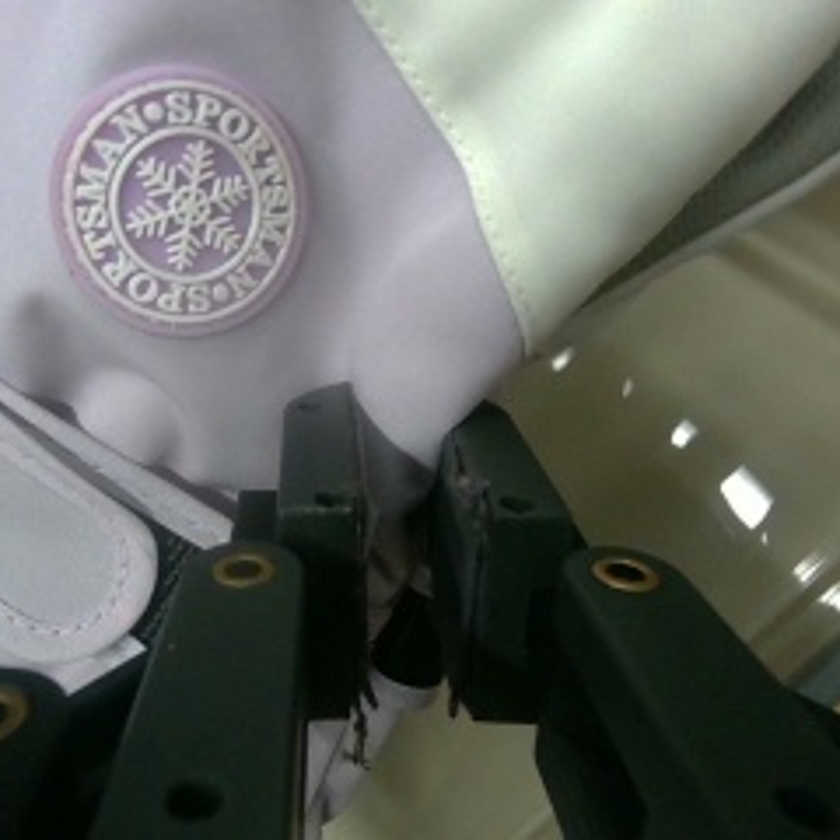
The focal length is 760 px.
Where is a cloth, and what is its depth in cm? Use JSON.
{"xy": [386, 579], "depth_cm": 10.6}
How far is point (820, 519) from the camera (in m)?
0.187
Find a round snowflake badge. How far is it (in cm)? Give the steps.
Pixel: (180, 197)
Edges: (82, 127), (278, 274)
Size in pixels = √((278 − 82)² + (274 − 127)²) = 245 px
Actual size ≈ 2.6 cm
Distance = focal length × actual size ÷ size in pixels = 760 × 2.6 ÷ 245 = 8.1 cm
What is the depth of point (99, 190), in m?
0.082
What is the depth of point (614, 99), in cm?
7.5
